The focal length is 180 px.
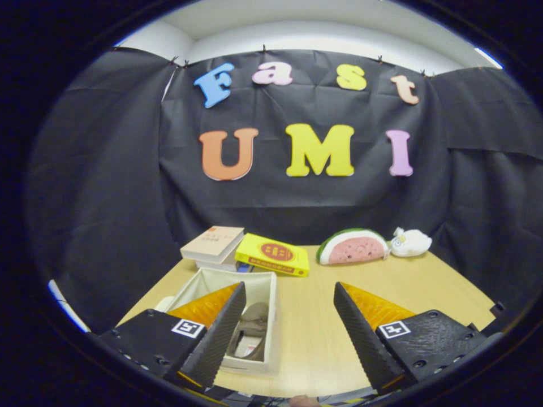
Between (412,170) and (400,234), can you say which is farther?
(412,170)

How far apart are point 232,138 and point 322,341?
43.76 inches

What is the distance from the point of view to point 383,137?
0.839 metres

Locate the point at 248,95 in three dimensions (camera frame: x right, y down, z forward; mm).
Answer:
(-167, -749, 920)

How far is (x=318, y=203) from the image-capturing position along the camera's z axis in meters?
0.938

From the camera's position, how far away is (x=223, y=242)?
2.164 feet

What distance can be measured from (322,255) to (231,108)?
41.54 inches

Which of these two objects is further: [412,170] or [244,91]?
[244,91]

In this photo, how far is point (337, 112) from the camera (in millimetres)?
860

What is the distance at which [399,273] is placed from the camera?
1.658 ft

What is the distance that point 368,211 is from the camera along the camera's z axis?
0.916m

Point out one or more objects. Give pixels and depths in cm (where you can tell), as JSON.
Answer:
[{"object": "grey-brown shoe", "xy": [253, 328]}, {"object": "red-and-green watermelon plush", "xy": [351, 247], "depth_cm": 61.5}, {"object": "white plush", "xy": [410, 242], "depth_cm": 57.8}, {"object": "beige book", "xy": [212, 242], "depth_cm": 66.4}, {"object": "white storage box", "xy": [259, 281], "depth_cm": 37.7}, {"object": "yellow book", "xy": [272, 255], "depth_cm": 62.3}]

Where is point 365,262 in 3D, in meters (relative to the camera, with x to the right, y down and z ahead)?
(0.375, 0.277, 0.638)

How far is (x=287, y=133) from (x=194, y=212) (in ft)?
2.429

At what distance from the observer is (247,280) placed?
0.380 m

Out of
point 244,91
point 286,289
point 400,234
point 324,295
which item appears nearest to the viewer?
point 324,295

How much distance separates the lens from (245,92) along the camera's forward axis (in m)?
0.916

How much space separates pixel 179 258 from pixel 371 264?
1.103 metres
